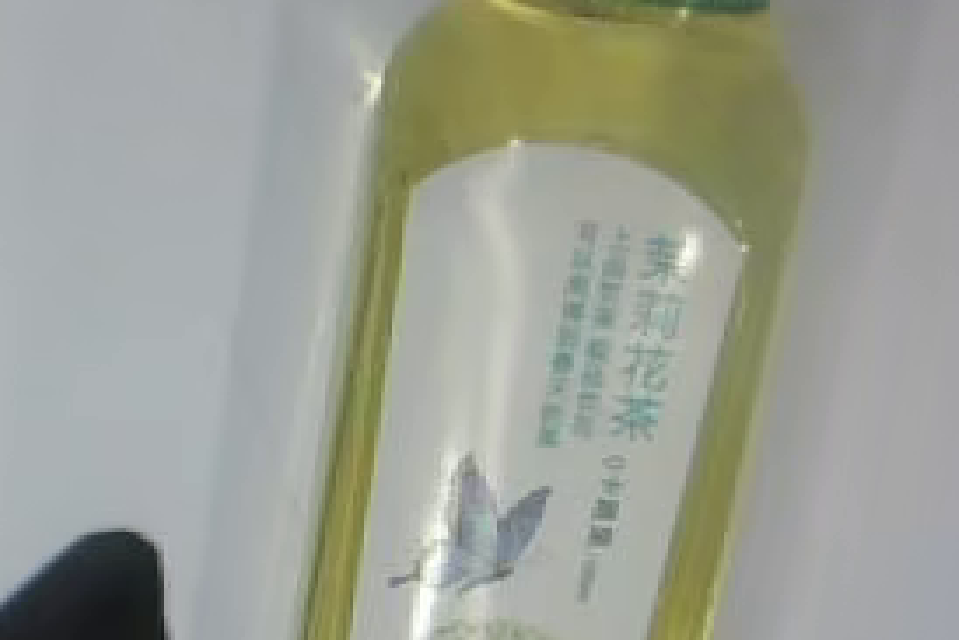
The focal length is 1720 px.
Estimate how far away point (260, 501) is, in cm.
29.2
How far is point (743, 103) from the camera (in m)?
0.225
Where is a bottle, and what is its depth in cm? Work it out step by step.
Location: (593, 127)
Opposite edges: (364, 223), (778, 289)
Size in the image = √((778 − 364)² + (289 − 223)²) = 419 px
True size ≈ 5.6 cm
Depth = focal length × true size / size in the image = 1720 × 5.6 / 419 = 23.0 cm
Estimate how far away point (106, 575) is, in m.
0.109
